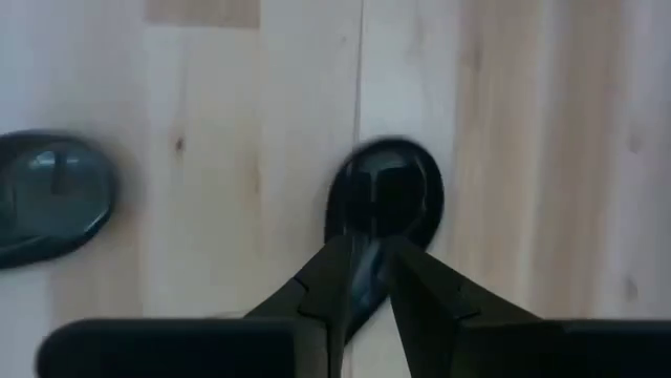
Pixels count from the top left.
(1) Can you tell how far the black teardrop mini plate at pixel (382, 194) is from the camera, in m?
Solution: 0.146 m
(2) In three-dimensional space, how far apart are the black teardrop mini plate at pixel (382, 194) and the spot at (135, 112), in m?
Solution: 0.109 m
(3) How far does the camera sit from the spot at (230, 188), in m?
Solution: 0.148 m
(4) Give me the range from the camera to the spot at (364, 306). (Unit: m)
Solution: 0.145 m
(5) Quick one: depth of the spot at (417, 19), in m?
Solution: 0.148 m
